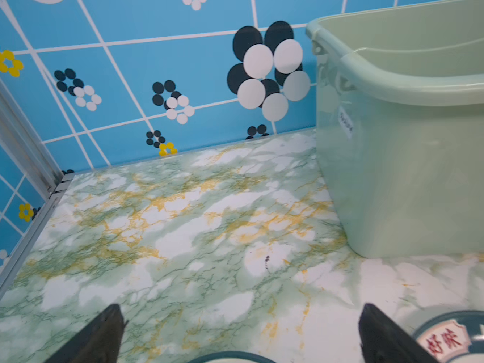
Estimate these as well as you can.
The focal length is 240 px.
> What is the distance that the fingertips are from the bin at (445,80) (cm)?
16.9
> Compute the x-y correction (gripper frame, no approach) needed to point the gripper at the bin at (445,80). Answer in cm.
12.3 right and 7.2 up
